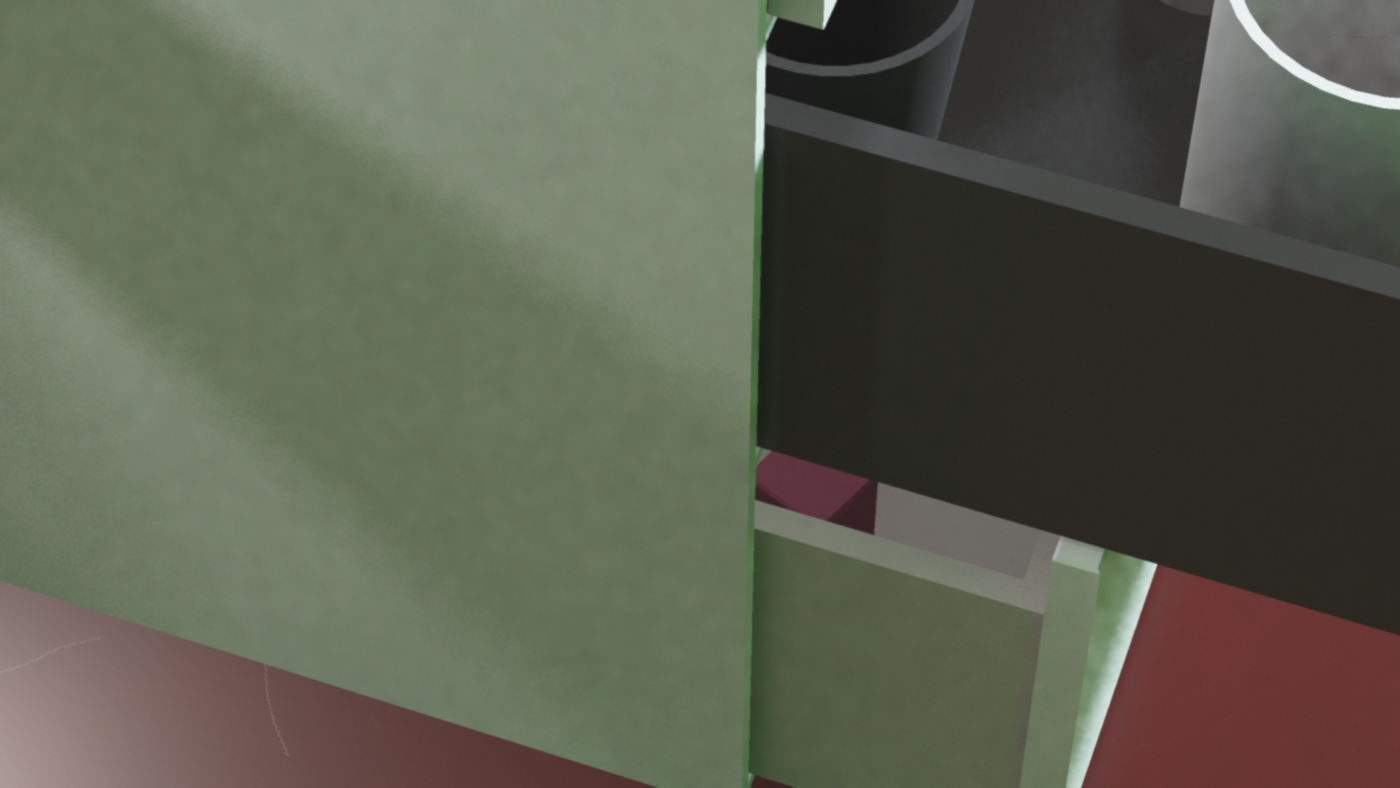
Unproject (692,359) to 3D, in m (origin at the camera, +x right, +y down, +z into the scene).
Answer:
(-0.002, -0.008, 0.874)

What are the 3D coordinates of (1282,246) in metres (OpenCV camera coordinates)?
(0.122, -0.031, 0.794)

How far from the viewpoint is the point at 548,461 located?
3.054 feet

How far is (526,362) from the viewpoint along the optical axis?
89.9cm

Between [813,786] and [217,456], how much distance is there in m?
0.187

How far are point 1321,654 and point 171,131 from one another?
379mm

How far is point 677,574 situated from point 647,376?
0.270 feet

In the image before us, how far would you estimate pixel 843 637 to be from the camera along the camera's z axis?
0.968 meters

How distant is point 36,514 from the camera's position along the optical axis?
1.044m

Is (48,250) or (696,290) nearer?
(696,290)

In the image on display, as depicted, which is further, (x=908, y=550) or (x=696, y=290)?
(x=908, y=550)

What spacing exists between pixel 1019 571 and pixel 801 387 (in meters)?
0.207

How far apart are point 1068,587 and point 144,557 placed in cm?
27.5

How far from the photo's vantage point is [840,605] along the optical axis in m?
0.956

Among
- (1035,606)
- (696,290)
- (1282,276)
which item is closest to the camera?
(1282,276)

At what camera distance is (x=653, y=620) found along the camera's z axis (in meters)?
0.974

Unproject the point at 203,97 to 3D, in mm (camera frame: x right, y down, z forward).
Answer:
(-112, -67, 859)

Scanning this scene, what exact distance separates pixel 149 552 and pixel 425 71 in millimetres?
260

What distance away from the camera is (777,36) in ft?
3.060

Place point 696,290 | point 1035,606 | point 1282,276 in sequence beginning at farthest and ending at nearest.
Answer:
point 1035,606
point 696,290
point 1282,276

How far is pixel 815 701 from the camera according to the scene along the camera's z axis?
0.998 metres

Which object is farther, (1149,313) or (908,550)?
(908,550)

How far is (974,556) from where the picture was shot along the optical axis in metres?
1.078
